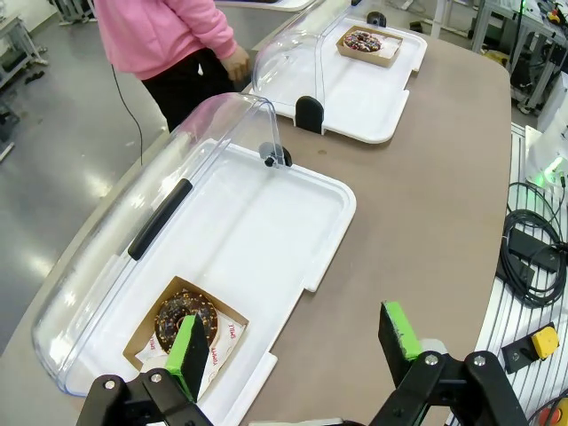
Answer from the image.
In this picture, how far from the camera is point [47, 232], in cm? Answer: 164.5
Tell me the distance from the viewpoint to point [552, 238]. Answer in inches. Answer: 23.2
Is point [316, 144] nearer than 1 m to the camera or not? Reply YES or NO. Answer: YES.
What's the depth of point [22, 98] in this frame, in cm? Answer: 257.3
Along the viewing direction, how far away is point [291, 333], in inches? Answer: 16.5
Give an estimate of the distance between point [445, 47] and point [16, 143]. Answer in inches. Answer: 128.4
